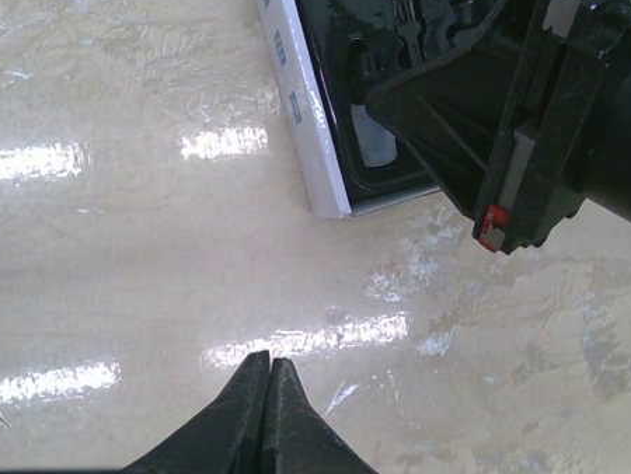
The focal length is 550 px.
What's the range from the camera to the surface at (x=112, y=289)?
Around 29.7 cm.
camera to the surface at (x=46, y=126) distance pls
Around 28.5 cm.
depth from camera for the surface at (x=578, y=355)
Around 37.5 cm.
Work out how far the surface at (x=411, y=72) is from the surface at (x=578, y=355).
Around 25.9 cm.
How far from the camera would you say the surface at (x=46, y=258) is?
Around 28.8 cm.
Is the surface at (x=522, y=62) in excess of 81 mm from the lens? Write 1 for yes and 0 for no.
1
